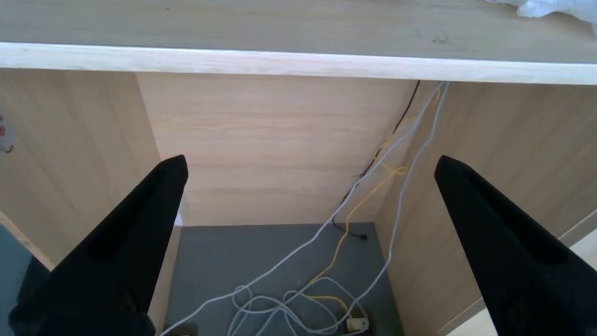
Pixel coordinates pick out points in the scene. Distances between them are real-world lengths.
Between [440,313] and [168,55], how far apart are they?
0.883 meters

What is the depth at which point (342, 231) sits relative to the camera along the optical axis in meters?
1.206

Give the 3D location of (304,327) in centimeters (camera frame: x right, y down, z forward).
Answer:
(1.9, 49.4, 99.9)

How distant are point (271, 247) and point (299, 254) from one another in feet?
0.330

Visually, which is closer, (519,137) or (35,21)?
(35,21)

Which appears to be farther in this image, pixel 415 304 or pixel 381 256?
pixel 381 256

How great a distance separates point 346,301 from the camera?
1.057 m

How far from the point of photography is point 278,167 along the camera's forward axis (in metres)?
1.008

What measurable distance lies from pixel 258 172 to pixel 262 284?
0.369 metres

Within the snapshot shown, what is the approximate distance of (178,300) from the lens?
100.8 centimetres

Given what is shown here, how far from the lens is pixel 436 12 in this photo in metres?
0.311

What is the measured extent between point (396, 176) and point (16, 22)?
38.45 inches

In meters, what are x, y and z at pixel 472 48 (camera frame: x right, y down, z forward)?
(0.142, -0.097, 0.277)

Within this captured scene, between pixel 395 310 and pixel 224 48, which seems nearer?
pixel 224 48

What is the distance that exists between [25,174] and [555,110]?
2.554 ft

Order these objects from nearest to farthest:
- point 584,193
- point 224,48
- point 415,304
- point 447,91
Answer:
point 224,48 < point 584,193 < point 447,91 < point 415,304

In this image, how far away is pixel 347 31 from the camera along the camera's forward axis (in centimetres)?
27.1

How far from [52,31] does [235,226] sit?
3.269ft

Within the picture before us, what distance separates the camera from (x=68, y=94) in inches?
19.66

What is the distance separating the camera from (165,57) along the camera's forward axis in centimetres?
24.0

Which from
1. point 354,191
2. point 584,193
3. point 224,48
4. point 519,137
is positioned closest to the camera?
point 224,48

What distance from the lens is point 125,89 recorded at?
0.702 meters

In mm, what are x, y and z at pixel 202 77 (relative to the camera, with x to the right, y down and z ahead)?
(-228, -212, 786)
